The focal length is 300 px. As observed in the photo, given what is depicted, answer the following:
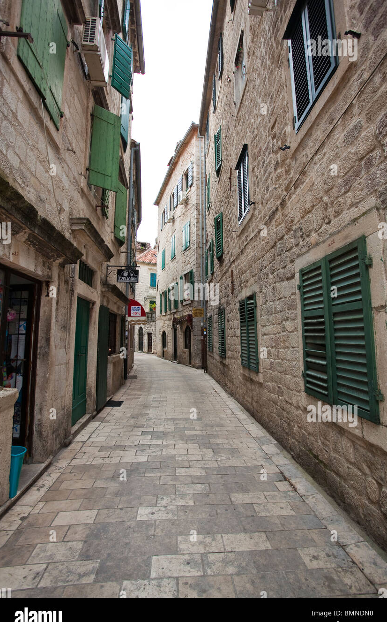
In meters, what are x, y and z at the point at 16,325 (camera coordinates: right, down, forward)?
(-2.30, 0.19, 3.86)

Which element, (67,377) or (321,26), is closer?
(321,26)

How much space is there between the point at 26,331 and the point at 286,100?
15.5 feet

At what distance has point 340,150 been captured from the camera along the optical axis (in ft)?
8.93

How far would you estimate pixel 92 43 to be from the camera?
15.4ft

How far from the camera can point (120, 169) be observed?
28.3ft

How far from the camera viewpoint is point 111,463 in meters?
3.88

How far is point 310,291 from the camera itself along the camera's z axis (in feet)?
11.2

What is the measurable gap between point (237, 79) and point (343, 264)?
7519 mm

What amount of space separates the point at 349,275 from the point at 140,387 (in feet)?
27.5

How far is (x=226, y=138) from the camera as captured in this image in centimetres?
914

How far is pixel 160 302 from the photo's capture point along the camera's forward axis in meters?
24.8

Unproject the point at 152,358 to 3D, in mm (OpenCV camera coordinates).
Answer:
(-3539, 4023, 25370)

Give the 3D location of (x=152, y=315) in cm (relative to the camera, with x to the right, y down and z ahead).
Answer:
(-431, 52, 3164)

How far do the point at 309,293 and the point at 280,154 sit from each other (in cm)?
228

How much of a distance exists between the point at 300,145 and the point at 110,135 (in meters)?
4.07

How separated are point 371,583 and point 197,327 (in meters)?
14.9

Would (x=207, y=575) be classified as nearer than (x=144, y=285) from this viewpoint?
Yes

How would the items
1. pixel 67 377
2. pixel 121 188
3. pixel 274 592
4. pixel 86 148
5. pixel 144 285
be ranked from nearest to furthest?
pixel 274 592 → pixel 67 377 → pixel 86 148 → pixel 121 188 → pixel 144 285

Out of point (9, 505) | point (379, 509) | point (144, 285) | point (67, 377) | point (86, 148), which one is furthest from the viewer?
point (144, 285)

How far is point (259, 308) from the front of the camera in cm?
551

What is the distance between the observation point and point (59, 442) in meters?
4.23

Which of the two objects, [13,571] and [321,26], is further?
[321,26]
